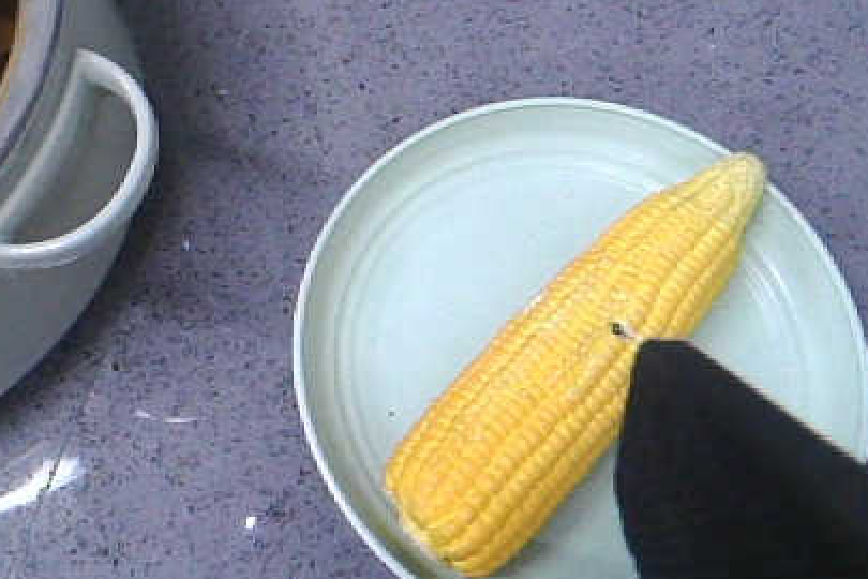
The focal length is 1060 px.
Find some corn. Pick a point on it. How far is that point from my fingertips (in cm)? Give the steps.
Where the fingertips would meet: at (302, 416), depth ≈ 12.0 cm
Corn: at (530, 417), depth ≈ 34.2 cm
Ahead = object depth - fingertip depth = 34.2 - 12.0 = 22.2 cm
Right of the fingertips ≈ 7.3 cm
Down from the fingertips ≈ 5.5 cm
Distance = √(ahead² + right² + down²) = √(22.2² + 7.3² + 5.5²) = 24.0 cm
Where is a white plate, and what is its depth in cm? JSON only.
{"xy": [474, 213], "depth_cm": 41.5}
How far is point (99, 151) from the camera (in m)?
0.353
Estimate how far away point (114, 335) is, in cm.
41.8
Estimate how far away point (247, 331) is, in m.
0.414
